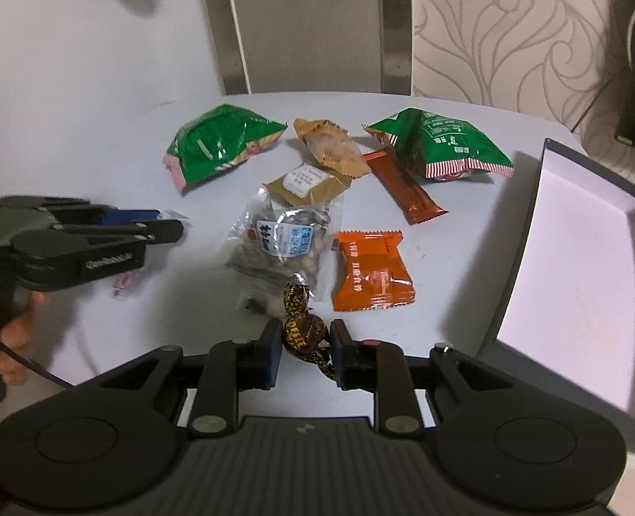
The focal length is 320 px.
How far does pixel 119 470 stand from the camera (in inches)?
1.49

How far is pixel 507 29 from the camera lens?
1.367 feet

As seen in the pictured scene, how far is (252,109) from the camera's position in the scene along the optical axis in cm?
47.7

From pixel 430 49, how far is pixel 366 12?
0.147m

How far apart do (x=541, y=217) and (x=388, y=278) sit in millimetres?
187

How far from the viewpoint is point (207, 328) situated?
0.724 feet

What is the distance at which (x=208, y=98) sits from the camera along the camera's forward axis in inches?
21.56

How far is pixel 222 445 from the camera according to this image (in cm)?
4.9

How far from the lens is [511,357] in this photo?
0.149 metres

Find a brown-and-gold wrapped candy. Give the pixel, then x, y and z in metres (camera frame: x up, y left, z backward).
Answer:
(305, 330), at (-0.031, 0.005, -0.136)

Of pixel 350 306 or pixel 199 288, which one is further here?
pixel 199 288

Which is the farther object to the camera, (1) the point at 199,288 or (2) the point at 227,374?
(1) the point at 199,288

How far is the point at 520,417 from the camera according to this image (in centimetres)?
5.2

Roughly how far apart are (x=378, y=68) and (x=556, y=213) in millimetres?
412

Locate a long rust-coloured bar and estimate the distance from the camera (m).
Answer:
(403,186), 0.298 m

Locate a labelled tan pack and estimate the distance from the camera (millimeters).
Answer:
(305, 183), 280 millimeters

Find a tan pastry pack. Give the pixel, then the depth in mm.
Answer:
[329, 146], 318 mm

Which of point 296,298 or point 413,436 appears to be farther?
point 296,298

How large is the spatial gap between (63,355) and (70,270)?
5.36 inches

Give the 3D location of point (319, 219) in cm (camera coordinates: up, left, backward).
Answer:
(3.0, -0.2, -24.9)

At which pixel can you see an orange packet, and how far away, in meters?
(370,269), 0.223 meters

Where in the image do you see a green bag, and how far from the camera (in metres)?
(220, 145), 0.322 metres

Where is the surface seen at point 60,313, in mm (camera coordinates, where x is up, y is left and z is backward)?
(-54, 239, -232)
